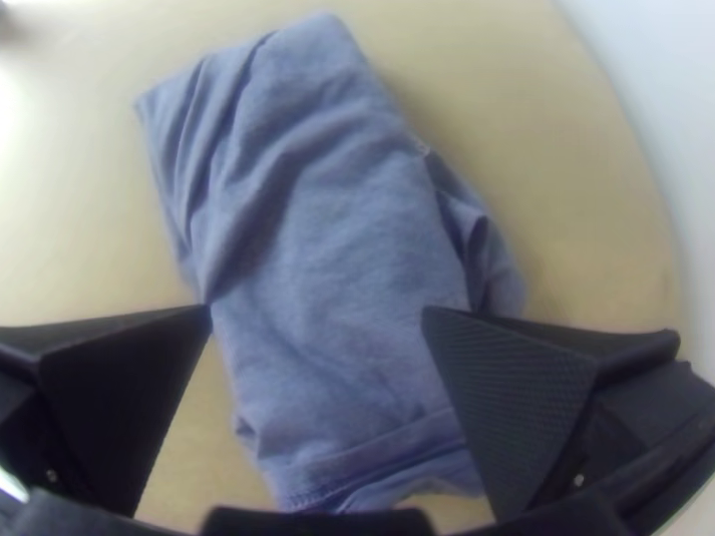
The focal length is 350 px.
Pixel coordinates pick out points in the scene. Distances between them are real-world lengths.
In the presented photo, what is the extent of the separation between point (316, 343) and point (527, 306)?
166 mm

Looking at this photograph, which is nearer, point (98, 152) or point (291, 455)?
point (291, 455)

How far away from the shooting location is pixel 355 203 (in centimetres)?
16.7

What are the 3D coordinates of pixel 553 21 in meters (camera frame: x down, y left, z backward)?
(-0.259, -0.229, -0.261)

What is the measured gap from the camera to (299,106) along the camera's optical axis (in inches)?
6.60

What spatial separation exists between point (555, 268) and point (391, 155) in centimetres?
16.4

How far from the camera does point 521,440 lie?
0.200 feet

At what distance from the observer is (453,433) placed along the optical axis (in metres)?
0.14

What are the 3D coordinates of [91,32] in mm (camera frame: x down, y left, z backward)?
(-208, 237, -184)

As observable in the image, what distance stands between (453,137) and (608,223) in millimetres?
172

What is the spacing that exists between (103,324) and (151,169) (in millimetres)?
179

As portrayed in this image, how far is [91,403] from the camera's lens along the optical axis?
4.5 centimetres

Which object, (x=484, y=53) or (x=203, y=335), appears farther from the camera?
(x=484, y=53)

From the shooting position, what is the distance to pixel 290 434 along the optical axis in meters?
0.14

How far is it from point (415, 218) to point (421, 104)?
11.2 cm

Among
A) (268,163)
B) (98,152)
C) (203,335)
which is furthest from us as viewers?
(98,152)

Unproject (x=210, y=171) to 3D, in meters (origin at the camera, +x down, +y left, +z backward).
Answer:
(-0.052, 0.080, -0.170)

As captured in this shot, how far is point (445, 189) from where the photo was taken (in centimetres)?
19.5

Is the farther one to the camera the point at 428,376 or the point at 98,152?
the point at 98,152

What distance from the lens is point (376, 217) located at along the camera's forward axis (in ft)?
0.54

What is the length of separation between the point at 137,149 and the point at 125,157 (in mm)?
11

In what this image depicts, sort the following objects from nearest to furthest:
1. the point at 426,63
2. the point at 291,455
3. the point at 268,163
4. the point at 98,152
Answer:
the point at 291,455 → the point at 268,163 → the point at 98,152 → the point at 426,63

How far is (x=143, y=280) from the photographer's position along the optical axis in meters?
0.19
